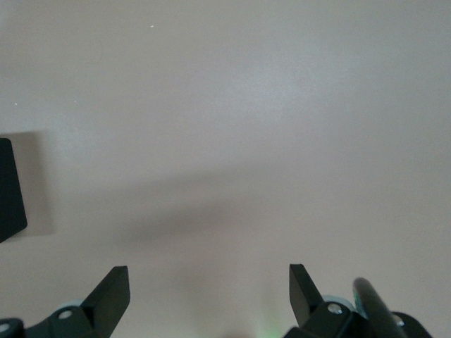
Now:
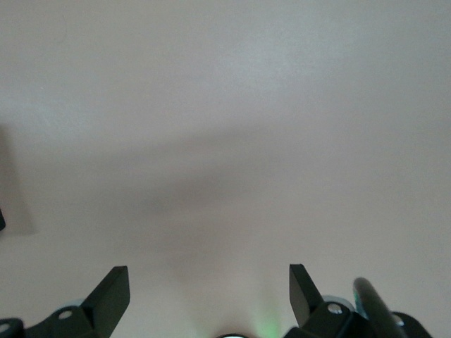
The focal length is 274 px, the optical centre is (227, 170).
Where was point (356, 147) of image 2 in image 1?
[351, 161]
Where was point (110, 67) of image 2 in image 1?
[136, 85]
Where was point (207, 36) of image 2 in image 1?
[222, 62]
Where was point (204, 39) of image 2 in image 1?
[220, 64]
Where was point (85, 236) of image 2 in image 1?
[100, 238]
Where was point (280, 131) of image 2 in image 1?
[284, 145]
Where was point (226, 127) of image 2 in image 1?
[236, 140]
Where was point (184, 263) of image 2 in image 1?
[192, 266]
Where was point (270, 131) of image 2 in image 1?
[274, 144]
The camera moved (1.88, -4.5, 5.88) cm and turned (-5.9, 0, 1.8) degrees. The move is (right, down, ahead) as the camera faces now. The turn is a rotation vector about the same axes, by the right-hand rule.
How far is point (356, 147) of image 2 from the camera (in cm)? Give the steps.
Match in image 1: (351, 161)
Lens distortion: small
Corrected for the turn = (351, 161) rotated by (5.9, 0, -1.8) degrees = (351, 129)
Shift in y = 129 - 147 = -18 px
Pixels from centre = 129 - 170 = -41 px
Depth = (focal length * move down - pixels from centre * move ahead) / shift = (274 * (-4.5) - (-41) * 5.88) / (-18) = (-1233 - (-241.08)) / (-18) = -991.92 / (-18) = 55.1 cm
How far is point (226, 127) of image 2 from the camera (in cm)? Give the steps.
Match in image 1: (236, 140)
Lens distortion: small
Corrected for the turn = (236, 140) rotated by (5.9, 0, -1.8) degrees = (235, 111)
Shift in y = 111 - 127 = -16 px
Pixels from centre = 111 - 170 = -59 px
Depth = (focal length * move down - pixels from centre * move ahead) / shift = (274 * (-4.5) - (-59) * 5.88) / (-16) = (-1233 - (-346.92)) / (-16) = -886.08 / (-16) = 55.4 cm
